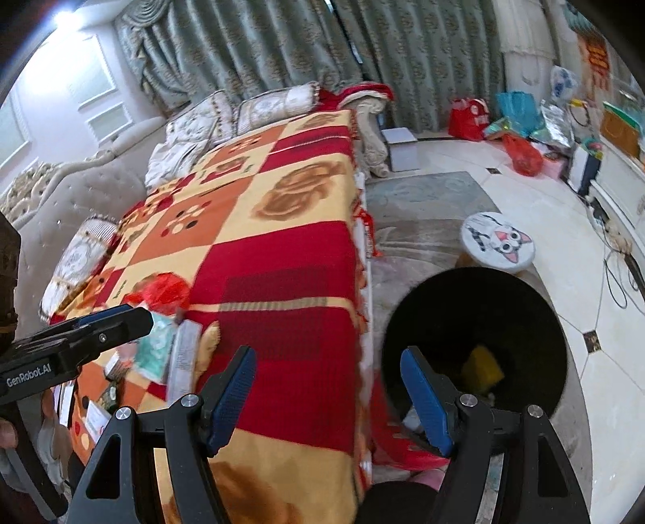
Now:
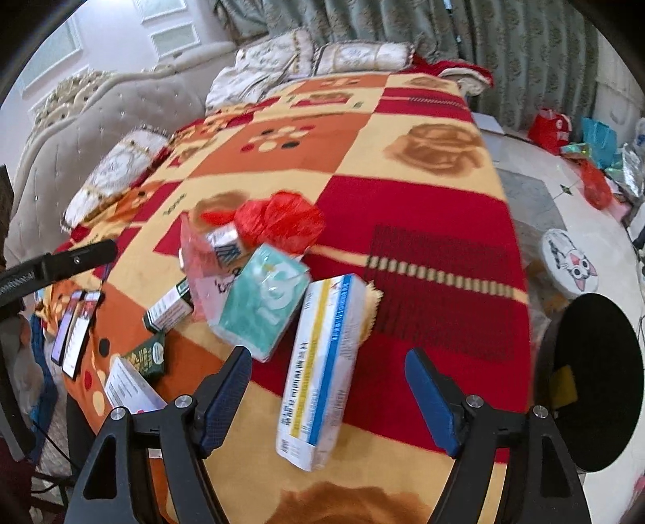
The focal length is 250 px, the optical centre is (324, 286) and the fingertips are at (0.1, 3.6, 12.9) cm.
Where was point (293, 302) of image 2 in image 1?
[168, 344]
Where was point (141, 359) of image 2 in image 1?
[105, 400]
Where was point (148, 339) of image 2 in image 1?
[107, 386]
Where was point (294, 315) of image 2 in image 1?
[170, 352]
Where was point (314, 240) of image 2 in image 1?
[185, 302]
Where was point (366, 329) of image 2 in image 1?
[206, 357]
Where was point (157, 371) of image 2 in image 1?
[113, 405]
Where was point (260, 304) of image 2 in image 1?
[150, 347]
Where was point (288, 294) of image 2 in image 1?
[163, 339]
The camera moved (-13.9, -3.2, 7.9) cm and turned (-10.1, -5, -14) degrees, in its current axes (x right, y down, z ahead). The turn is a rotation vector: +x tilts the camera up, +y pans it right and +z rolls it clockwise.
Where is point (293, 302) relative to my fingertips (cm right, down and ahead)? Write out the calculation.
In image 1: (168, 344)
Lens distortion: too large to triangulate
Depth ≈ 17.6 cm
Right of the camera = (x − centre x) × depth ÷ focal length = (293 − 324) × 17.6 ÷ 250 = -2.2 cm
Down from the camera = (y − centre y) × depth ÷ focal length = (302 − 286) × 17.6 ÷ 250 = 1.1 cm
From the fingertips = (right, down, depth) − fingertips = (-2.2, 1.1, 17.6) − (0.1, 3.6, 12.9) = (-2.3, -2.5, 4.7) cm
Would the fingertips close on that exact spot? no
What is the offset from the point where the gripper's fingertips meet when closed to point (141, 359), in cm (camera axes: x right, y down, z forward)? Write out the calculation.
In image 1: (105, 400)
Lens distortion: too large to triangulate
Depth ≈ 19.5 cm
Right of the camera ≈ -18.6 cm
Down from the camera ≈ 7.4 cm
From the fingertips = (right, down, depth) − fingertips = (-18.6, 7.4, 19.5) − (0.1, 3.6, 12.9) = (-18.7, 3.8, 6.6) cm
Would the fingertips close on that exact spot? no
